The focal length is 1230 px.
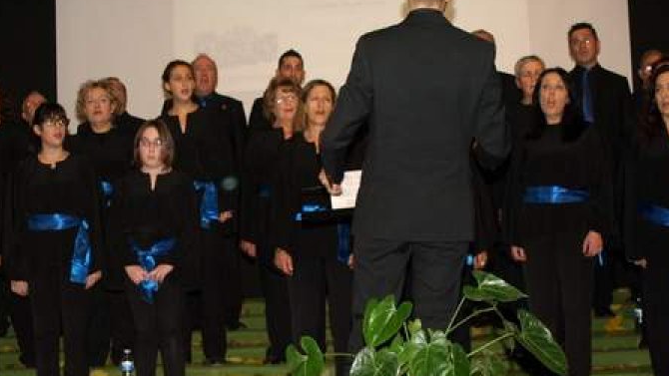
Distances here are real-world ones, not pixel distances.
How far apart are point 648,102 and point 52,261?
310 cm

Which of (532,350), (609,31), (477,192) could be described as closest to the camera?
(532,350)

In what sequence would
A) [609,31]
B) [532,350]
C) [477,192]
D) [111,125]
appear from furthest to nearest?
1. [609,31]
2. [111,125]
3. [477,192]
4. [532,350]

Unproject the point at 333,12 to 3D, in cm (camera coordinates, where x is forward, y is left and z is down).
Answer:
(873, 1, -125)

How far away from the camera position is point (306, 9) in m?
8.76

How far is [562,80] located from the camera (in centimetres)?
606

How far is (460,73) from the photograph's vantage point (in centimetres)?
401

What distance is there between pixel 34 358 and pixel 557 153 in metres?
3.14

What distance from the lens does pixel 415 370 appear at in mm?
3666

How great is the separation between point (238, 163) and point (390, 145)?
3.65 m

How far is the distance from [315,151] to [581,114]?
1360mm

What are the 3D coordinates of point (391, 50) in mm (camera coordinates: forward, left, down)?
(4002, -187, -449)

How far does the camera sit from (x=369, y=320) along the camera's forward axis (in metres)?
3.75

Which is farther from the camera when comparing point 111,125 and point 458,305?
point 111,125

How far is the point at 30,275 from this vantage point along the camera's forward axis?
6.16 m

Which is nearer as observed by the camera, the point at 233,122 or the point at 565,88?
the point at 565,88

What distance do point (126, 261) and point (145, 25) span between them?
312 centimetres

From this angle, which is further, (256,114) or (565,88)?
(256,114)

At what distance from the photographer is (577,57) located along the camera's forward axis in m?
7.60

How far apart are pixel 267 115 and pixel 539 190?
1.62 metres

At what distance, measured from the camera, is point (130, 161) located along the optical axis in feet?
22.9

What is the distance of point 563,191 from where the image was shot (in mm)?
6052

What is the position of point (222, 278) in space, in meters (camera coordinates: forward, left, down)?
(7.29, 0.67, 0.54)
